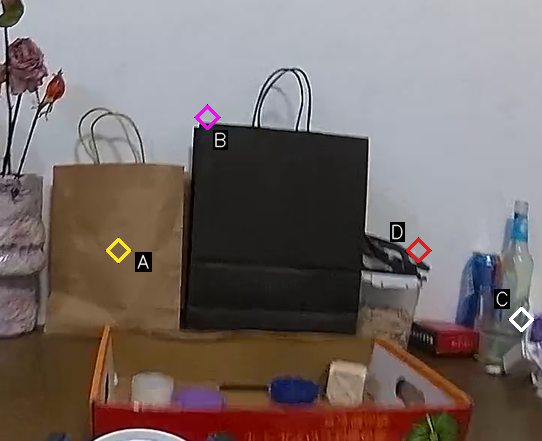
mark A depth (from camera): 0.81 metres
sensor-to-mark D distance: 0.96 metres
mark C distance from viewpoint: 0.85 metres
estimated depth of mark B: 0.88 metres
